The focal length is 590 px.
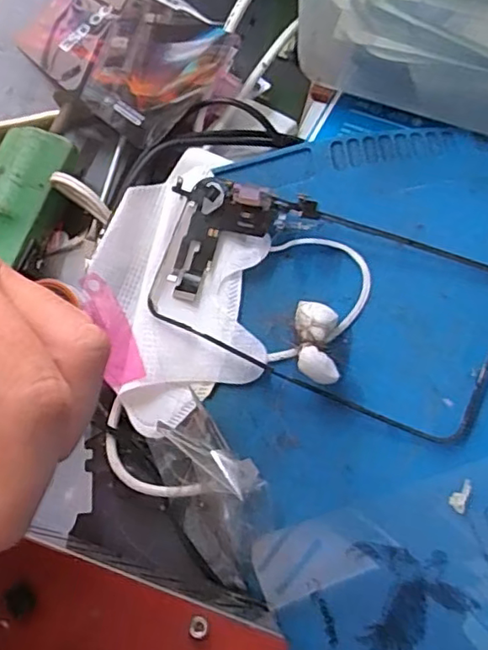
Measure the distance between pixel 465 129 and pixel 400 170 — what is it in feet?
0.118

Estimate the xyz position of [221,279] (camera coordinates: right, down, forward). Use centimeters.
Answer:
(-1.1, -2.1, 27.8)

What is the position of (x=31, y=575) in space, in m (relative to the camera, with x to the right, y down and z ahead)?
(-0.072, 0.085, 0.196)

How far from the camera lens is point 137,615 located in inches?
7.61

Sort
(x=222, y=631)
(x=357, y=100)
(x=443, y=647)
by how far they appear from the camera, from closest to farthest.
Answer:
(x=222, y=631), (x=443, y=647), (x=357, y=100)

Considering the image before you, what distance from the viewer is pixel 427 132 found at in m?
0.278

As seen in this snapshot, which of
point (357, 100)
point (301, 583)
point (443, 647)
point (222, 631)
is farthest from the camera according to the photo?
point (357, 100)

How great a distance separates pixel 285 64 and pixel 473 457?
0.862 ft

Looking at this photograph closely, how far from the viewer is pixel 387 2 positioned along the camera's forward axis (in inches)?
10.62

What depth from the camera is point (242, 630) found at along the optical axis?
0.638ft

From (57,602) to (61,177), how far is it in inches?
7.58

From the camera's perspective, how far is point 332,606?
0.245 m

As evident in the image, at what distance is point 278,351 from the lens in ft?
0.873

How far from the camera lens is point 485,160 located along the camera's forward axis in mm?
266

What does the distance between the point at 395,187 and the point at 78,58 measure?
0.216 m

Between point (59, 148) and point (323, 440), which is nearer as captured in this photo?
point (323, 440)

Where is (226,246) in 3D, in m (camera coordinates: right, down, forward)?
(-0.008, -0.037, 0.277)

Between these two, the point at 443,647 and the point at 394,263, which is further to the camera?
the point at 394,263

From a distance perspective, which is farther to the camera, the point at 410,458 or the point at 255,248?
the point at 255,248

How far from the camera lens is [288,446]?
0.855ft

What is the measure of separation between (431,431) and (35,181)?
225mm

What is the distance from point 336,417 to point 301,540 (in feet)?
0.182

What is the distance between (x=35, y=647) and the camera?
0.189m
